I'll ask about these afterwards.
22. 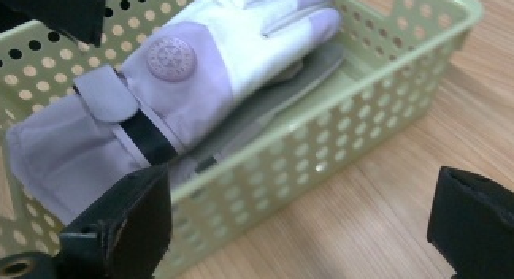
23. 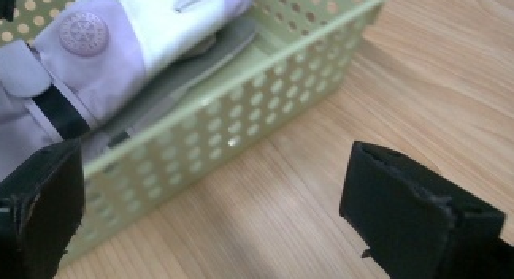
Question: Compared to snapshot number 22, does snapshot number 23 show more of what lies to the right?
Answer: yes

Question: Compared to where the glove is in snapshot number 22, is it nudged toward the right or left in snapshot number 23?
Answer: left

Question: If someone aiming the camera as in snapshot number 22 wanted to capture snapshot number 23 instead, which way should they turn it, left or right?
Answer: right

